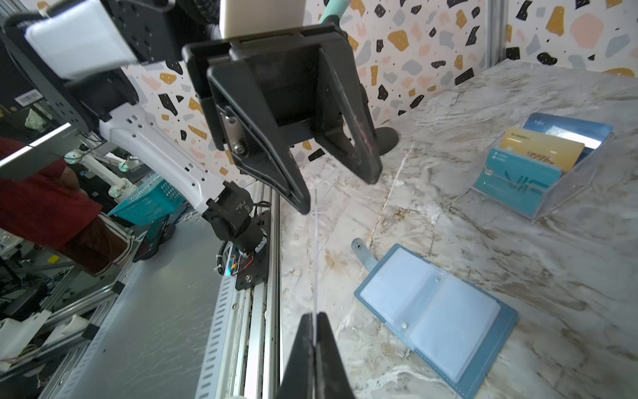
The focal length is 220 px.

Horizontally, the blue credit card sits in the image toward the right.
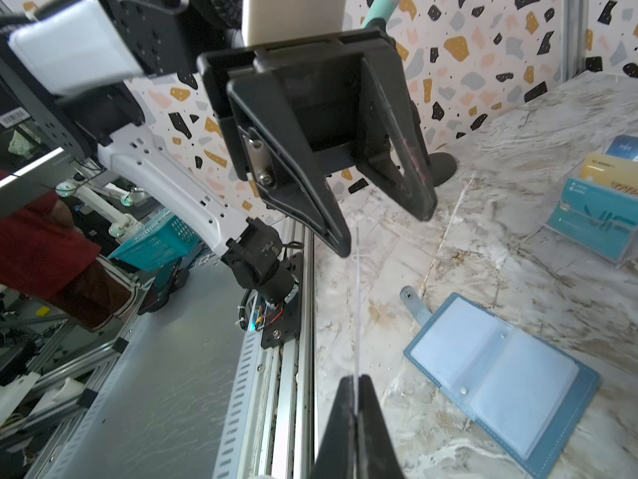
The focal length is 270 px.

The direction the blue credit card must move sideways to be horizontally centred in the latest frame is left.
